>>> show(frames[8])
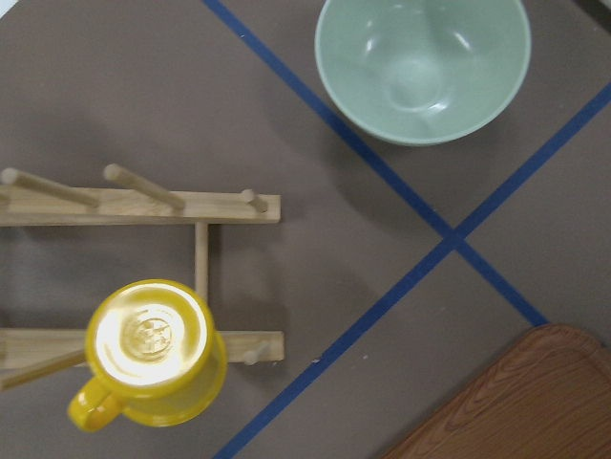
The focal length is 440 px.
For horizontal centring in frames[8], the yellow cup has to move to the right.
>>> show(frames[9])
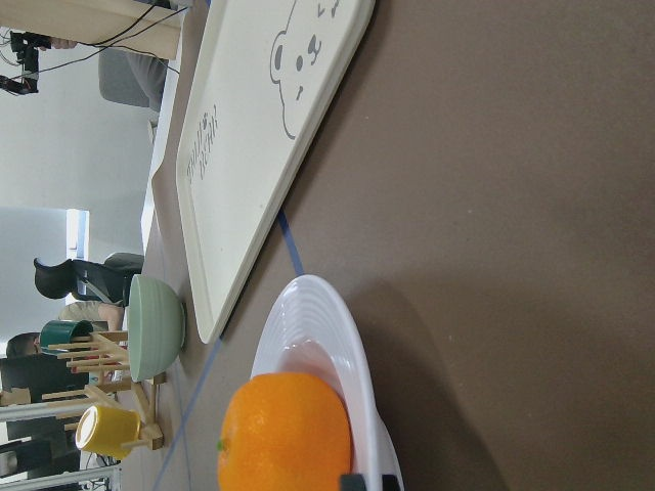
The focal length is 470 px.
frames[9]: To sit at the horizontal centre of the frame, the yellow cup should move right.
